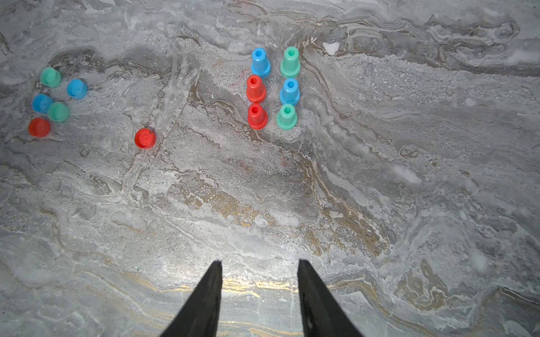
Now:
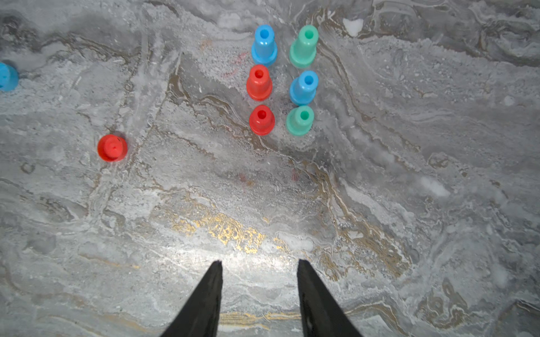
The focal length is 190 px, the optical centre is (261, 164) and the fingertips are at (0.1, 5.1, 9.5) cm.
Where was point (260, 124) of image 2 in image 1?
[254, 118]
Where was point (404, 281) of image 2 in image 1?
[383, 260]
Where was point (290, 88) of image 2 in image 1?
[279, 93]
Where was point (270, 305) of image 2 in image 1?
[261, 274]
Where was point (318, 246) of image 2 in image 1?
[303, 223]
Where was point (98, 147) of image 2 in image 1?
[135, 138]
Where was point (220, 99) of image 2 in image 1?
[226, 103]
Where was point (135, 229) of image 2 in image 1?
[155, 202]
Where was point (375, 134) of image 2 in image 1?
[351, 129]
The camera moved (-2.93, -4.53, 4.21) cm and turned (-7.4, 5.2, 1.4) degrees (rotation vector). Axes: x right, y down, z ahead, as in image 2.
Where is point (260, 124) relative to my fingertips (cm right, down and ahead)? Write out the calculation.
Match in image 1: (254, 118)
Lens distortion: small
With the camera's turn undone = (254, 118) rotated by (7.4, -5.2, -1.4) degrees = (234, 91)
Shift in y = 91 - 124 = -33 px
Pixels from centre = 91 - 164 = -73 px
Depth = (focal length · move down - pixels from centre · move ahead) / shift = (190 · (-4.53) - (-73) · 4.21) / (-33) = (-860.7 - (-307.33)) / (-33) = -553.37 / (-33) = 16.8 cm
Right of the camera ≈ -0.1 cm
Down from the camera ≈ -3.3 cm
From the fingertips = (right, down, depth) - fingertips = (-0.1, -3.3, 16.8) - (0.1, 5.1, 9.5) = (-0.2, -8.4, 7.3) cm
Between the fingers? no
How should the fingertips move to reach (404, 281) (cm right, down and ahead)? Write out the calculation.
Match in image 1: (383, 260)
Lens distortion: small
With the camera's turn undone = (383, 260) rotated by (7.4, -5.2, -1.4) degrees = (356, 225)
Shift in y = 225 - 281 = -56 px
Pixels from centre = 225 - 164 = 61 px
Depth = (focal length · move down - pixels from centre · move ahead) / shift = (190 · (-4.53) - 61 · 4.21) / (-56) = (-860.7 - 256.81) / (-56) = -1117.51 / (-56) = 20.0 cm
Right of the camera ≈ 15.1 cm
Down from the camera ≈ 11.6 cm
From the fingertips = (right, down, depth) - fingertips = (15.1, 11.6, 20.0) - (0.1, 5.1, 9.5) = (15.0, 6.5, 10.5) cm
Between the fingers? no
